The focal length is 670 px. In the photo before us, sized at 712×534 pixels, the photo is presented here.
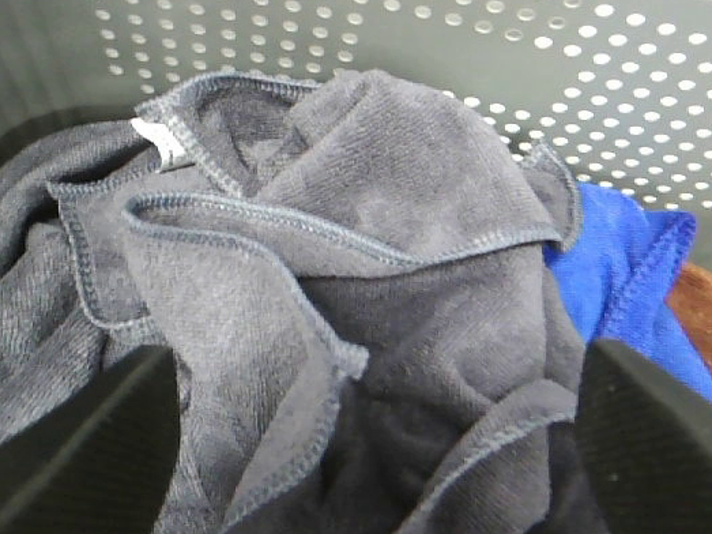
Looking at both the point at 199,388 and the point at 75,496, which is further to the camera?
the point at 199,388

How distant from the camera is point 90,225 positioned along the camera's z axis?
9.10 inches

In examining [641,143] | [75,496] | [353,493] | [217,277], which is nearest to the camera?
[75,496]

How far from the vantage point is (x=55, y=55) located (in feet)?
0.788

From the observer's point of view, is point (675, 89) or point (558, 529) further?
point (675, 89)

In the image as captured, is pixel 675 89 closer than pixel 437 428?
No

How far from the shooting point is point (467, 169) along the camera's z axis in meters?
0.194

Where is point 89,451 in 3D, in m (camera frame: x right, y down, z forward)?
(-0.034, 0.023, 0.089)

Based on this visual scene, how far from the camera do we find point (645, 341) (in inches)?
9.41

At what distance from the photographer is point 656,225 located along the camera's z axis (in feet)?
0.855

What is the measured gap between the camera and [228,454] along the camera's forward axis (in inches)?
7.99

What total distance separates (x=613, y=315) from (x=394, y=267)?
97 millimetres

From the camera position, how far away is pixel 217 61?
0.243 m

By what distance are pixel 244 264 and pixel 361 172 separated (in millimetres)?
47

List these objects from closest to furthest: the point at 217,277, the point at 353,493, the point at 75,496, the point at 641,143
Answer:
the point at 75,496
the point at 217,277
the point at 353,493
the point at 641,143

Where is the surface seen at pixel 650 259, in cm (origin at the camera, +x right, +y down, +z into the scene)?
(10.8, -0.3, 24.6)

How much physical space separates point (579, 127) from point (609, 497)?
174 millimetres

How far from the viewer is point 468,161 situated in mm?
194

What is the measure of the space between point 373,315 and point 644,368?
11.3 cm

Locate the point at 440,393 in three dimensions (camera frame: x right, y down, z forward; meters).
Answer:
(0.023, 0.034, 0.187)

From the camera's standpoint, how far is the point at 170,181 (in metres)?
0.243

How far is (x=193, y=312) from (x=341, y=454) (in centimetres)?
6.4

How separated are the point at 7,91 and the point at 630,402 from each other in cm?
23.5
